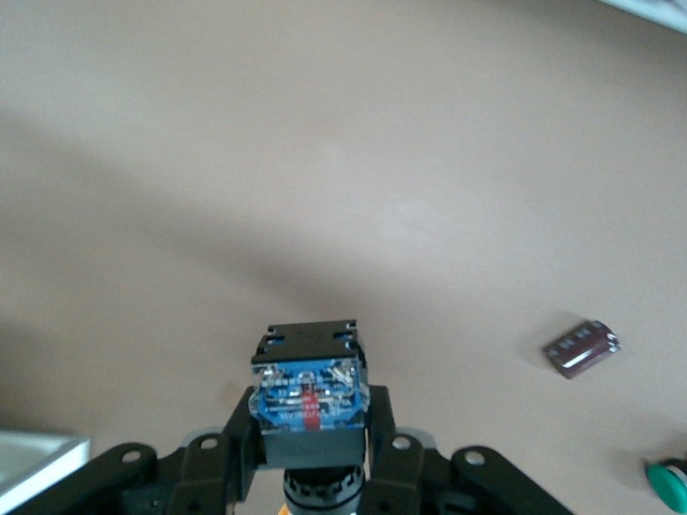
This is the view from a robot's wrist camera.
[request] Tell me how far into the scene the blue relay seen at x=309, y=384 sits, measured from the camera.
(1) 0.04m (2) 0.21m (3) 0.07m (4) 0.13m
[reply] 4
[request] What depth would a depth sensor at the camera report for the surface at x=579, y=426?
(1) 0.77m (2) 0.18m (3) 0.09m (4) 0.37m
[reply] 4
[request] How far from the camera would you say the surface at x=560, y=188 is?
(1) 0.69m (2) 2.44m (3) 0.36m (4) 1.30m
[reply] 3
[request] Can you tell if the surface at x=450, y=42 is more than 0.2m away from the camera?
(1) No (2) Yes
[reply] 2
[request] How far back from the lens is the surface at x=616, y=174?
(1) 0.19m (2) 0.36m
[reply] 2
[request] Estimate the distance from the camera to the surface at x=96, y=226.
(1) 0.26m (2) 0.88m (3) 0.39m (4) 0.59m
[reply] 3
